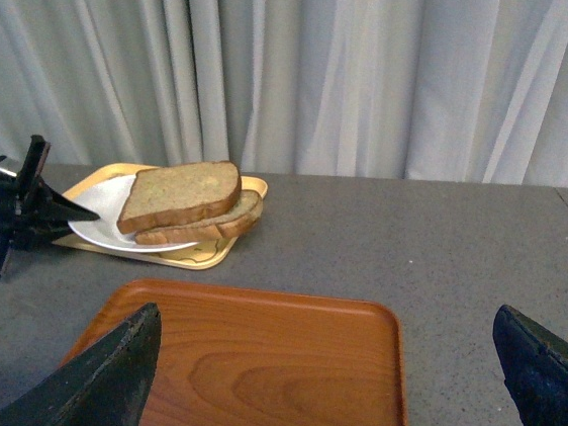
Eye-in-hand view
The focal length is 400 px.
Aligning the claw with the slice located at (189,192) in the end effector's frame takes 13.4 cm left and 13.7 cm down.
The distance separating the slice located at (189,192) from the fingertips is 40.6 cm.
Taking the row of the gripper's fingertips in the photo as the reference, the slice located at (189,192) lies above it.
